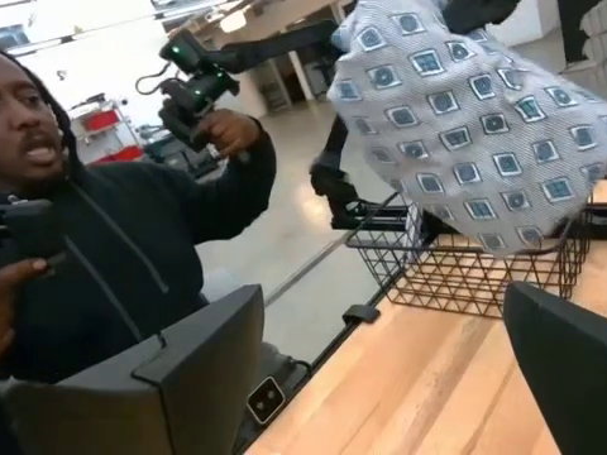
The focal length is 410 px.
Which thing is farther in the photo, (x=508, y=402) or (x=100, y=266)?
(x=100, y=266)

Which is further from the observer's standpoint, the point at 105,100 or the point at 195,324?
the point at 105,100

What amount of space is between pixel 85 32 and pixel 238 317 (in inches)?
214.03

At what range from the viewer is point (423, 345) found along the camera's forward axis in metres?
0.519

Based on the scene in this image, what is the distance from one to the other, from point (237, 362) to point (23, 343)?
619mm

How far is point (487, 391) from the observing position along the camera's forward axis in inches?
16.46

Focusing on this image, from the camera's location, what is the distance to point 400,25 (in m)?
0.312

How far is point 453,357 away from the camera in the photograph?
18.91 inches

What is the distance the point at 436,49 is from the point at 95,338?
59.0 centimetres

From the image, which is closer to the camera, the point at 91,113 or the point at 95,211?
the point at 95,211

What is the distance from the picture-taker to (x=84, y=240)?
0.632 meters

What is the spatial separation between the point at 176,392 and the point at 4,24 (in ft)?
18.062

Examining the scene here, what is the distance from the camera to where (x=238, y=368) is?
88 millimetres

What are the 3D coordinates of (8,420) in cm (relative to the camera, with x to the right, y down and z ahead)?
(-2.6, 1.7, 3.8)

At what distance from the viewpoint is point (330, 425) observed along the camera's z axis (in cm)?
46.7

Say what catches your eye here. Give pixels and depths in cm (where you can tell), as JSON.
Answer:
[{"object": "person", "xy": [77, 240], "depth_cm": 62.8}, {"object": "pouch", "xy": [481, 120]}]

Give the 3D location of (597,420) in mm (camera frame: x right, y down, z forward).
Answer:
(53, 35, 67)

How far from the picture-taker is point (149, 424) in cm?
5.8
